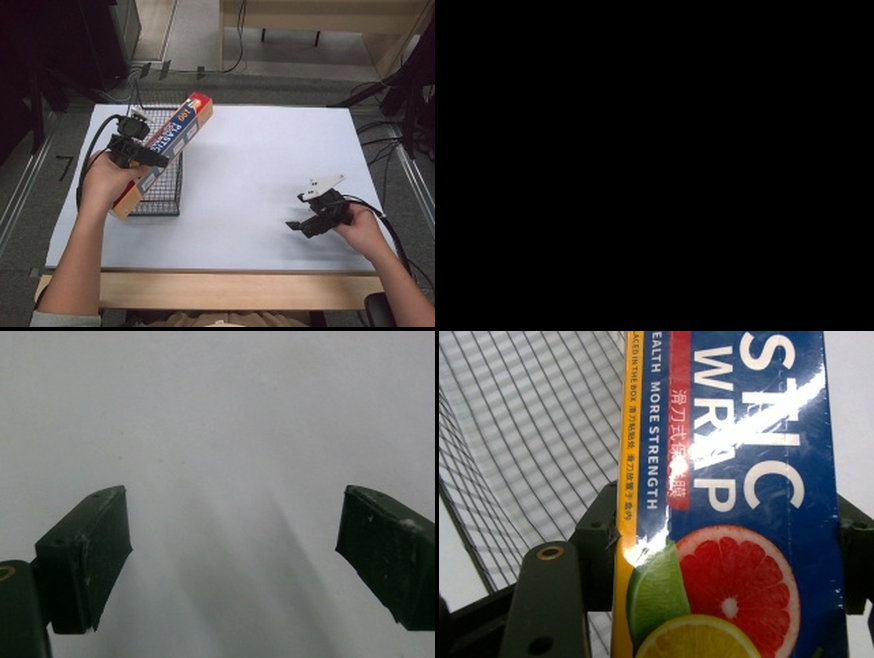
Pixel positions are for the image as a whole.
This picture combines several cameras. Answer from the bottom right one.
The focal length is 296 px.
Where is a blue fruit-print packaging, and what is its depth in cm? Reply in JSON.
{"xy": [729, 500], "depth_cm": 7.5}
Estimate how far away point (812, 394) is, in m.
0.080
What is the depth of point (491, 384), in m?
0.246
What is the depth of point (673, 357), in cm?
8.2
